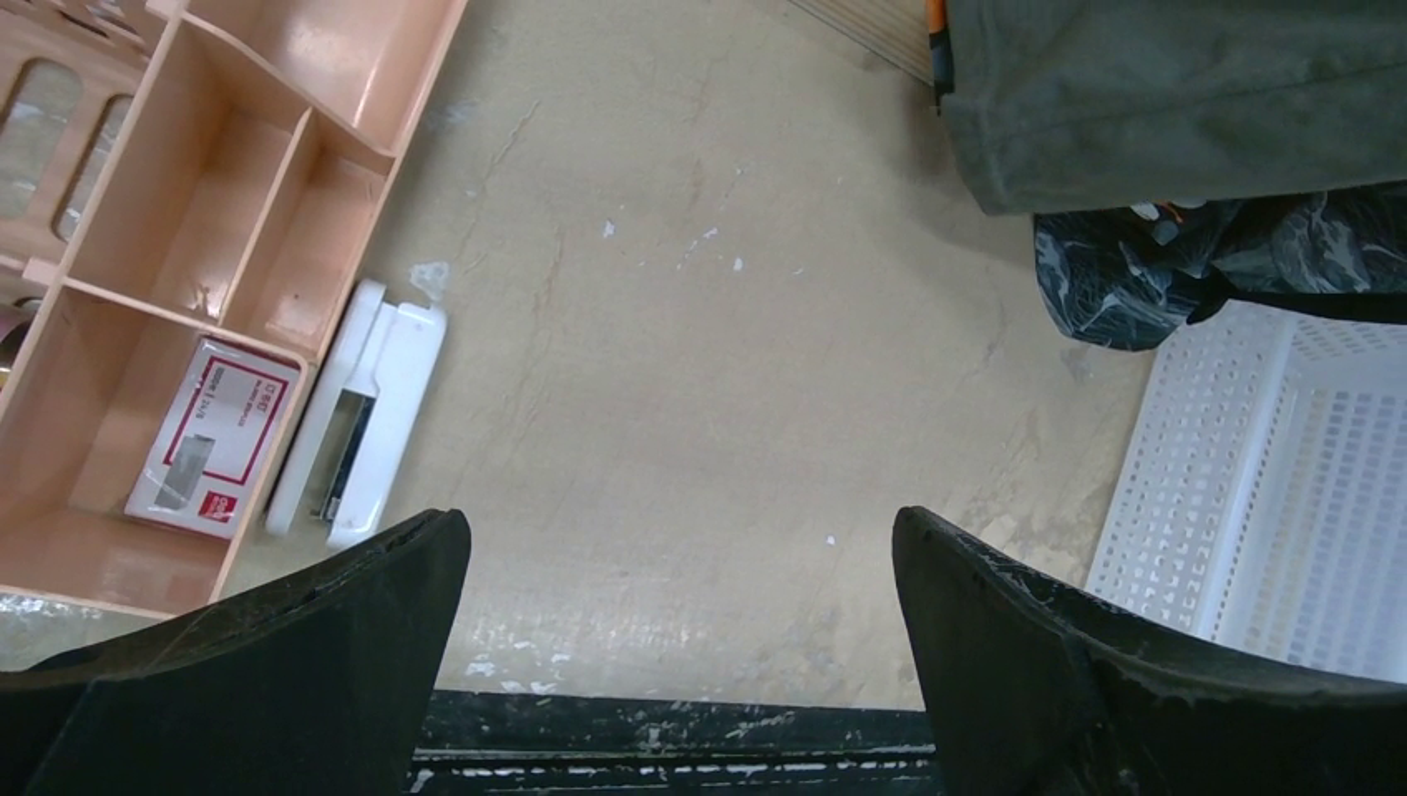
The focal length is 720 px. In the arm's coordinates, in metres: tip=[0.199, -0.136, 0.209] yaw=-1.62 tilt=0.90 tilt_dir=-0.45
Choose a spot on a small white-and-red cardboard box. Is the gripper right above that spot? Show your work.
Small white-and-red cardboard box: pixel (216, 435)
Spot straight below the gripper: (499, 448)
Gap right in the image ≈ -0.107 m
Gap up in the image ≈ 0.010 m
Image right, in the arm's axes = (cos(yaw), sin(yaw)) = (cos(-1.62), sin(-1.62)) = (-0.049, -0.999)
Image up, in the arm's axes = (-sin(yaw), cos(yaw)) = (0.999, -0.049)
Move = gap right × image right + gap up × image up = -0.107 × (-0.049, -0.999) + 0.010 × (0.999, -0.049) = (0.015, 0.106) m
Target = tip + move = (0.199, -0.136) + (0.015, 0.106) = (0.214, -0.030) m
Distance to move = √(0.015² + 0.106²) = 0.107 m
Lined up (within 0.02 m)? 0.107 ≥ 0.02, so no
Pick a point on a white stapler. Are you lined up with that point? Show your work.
White stapler: pixel (367, 417)
Spot straight below the gripper: (499, 448)
Gap right in the image ≈ -0.055 m
Gap up in the image ≈ 0.016 m
Image right, in the arm's axes = (cos(yaw), sin(yaw)) = (cos(-1.62), sin(-1.62)) = (-0.049, -0.999)
Image up, in the arm's axes = (-sin(yaw), cos(yaw)) = (0.999, -0.049)
Move = gap right × image right + gap up × image up = -0.055 × (-0.049, -0.999) + 0.016 × (0.999, -0.049) = (0.019, 0.054) m
Target = tip + move = (0.199, -0.136) + (0.019, 0.054) = (0.218, -0.082) m
Distance to move = √(0.019² + 0.054²) = 0.057 m
Lined up (within 0.02 m)? 0.057 ≥ 0.02, so no
